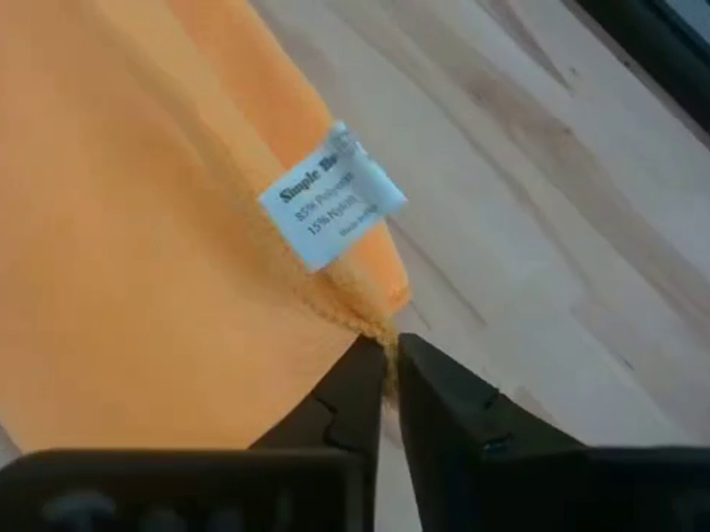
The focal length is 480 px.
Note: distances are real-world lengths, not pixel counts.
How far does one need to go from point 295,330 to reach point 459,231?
94 millimetres

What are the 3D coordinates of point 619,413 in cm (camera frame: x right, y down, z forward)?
(12.5, 7.0, 23.0)

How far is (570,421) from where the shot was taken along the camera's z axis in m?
0.225

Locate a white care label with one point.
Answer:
(330, 192)

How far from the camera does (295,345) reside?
7.87 inches

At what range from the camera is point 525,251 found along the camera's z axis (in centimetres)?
23.9

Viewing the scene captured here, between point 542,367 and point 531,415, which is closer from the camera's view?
point 531,415

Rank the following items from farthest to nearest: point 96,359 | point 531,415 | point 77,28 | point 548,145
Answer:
point 548,145
point 77,28
point 96,359
point 531,415

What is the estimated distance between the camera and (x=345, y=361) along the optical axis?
0.291 feet

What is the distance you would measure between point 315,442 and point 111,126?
0.645ft

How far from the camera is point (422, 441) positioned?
8.0 centimetres

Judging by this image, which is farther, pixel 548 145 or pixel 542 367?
pixel 548 145

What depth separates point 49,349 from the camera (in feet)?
0.610

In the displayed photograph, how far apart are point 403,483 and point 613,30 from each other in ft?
0.877

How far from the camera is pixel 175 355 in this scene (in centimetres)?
19.3

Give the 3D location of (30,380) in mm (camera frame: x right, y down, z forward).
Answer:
(-128, 45, 183)

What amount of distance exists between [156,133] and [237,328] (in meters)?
0.093

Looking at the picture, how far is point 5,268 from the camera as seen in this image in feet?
0.619
